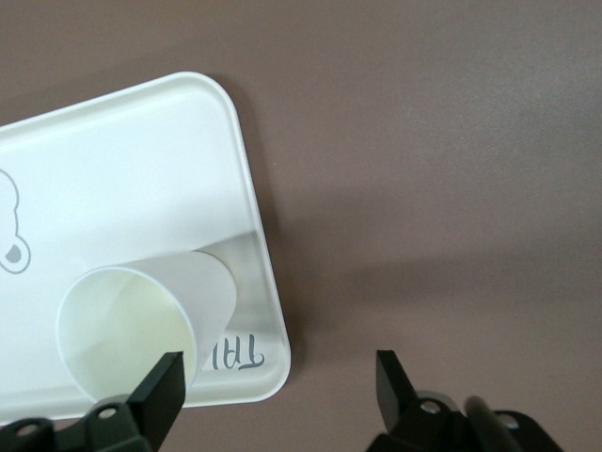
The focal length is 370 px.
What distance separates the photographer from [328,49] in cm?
22.0

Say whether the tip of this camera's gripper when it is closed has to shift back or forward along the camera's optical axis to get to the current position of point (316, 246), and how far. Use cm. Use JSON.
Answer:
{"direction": "forward", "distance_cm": 7.4}

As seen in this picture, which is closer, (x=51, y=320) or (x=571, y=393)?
(x=571, y=393)

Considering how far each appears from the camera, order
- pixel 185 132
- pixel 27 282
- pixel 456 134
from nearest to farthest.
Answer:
pixel 456 134
pixel 185 132
pixel 27 282

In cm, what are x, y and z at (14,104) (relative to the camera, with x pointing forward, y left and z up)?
(26.2, 21.0, 8.9)

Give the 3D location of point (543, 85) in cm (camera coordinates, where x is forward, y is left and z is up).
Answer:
(20.2, -13.5, 8.0)

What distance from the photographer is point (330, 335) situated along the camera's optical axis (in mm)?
244

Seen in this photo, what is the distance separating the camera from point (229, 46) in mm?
230

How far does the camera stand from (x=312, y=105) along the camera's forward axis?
8.89 inches

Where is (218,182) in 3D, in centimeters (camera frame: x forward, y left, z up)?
(23.8, 5.5, 3.0)

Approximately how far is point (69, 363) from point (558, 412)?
0.29 metres

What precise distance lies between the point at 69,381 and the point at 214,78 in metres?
0.26

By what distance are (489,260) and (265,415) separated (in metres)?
0.19

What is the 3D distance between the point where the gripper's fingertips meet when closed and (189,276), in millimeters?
69

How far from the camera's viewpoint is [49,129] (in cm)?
25.3

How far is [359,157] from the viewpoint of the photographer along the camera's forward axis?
0.23 meters

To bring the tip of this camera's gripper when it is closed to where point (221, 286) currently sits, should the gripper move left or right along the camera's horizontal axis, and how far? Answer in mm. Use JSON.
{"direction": "left", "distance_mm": 39}

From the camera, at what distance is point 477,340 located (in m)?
0.23

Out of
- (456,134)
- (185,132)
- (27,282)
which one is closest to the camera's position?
(456,134)

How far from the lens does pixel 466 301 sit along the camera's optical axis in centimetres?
22.6

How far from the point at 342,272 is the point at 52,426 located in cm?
16.8

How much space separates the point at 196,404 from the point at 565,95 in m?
0.30

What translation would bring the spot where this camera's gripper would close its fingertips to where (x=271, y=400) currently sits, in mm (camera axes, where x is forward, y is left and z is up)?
(96, 12, -64)

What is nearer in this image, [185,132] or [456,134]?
[456,134]

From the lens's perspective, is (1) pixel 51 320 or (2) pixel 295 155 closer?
(2) pixel 295 155

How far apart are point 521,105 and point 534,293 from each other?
0.11 m

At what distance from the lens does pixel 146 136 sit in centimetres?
24.3
